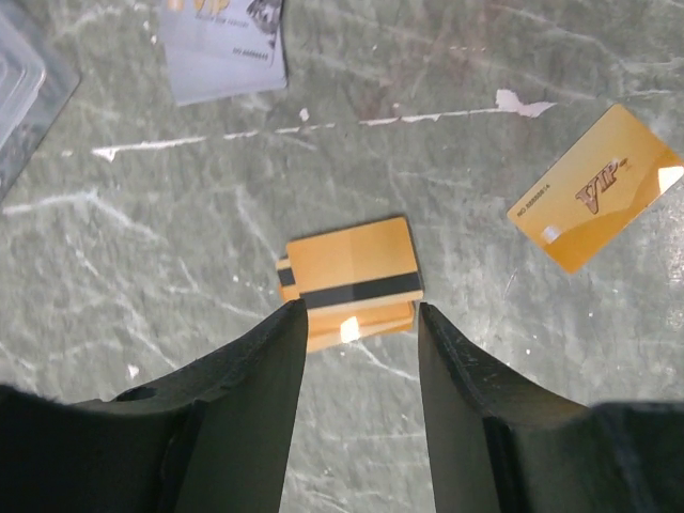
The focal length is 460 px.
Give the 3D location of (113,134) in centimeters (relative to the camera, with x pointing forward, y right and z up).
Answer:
(35.5, -16.8, 9.0)

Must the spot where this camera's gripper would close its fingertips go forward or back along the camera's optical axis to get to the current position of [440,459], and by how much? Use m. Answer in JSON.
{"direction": "back", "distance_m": 0.049}

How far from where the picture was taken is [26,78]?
32.6cm

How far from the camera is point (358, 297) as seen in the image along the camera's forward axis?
309 millimetres

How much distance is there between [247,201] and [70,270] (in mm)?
181

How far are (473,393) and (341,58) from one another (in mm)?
256

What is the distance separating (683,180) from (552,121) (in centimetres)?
7.8

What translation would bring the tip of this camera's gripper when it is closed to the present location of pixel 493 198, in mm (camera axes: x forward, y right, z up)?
(123, 85, 54)

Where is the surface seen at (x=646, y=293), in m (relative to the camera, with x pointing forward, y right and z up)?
(0.254, 0.177, -0.022)

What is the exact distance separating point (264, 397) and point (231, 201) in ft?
0.817

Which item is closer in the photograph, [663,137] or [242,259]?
[663,137]

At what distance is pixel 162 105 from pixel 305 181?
0.119m

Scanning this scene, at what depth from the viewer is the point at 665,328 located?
0.254 m

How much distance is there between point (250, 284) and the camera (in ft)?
1.126

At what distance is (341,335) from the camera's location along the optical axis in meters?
0.323

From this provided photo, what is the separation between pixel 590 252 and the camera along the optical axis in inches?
10.21

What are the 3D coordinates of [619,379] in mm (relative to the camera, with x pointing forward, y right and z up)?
(269, 171, -76)

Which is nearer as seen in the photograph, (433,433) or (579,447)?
(579,447)

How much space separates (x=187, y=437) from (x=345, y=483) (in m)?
0.328

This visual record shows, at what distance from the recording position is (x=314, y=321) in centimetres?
32.4

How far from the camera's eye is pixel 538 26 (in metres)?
0.245

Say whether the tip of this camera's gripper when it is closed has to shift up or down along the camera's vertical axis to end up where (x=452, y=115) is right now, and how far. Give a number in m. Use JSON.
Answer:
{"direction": "up", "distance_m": 0.102}

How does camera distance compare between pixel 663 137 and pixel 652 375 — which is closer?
pixel 663 137

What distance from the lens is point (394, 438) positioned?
0.330 meters

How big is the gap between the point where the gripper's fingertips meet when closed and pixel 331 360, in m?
0.193

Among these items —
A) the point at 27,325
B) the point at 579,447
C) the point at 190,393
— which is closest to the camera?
the point at 579,447

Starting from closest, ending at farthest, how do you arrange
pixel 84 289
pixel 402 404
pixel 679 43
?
1. pixel 679 43
2. pixel 402 404
3. pixel 84 289
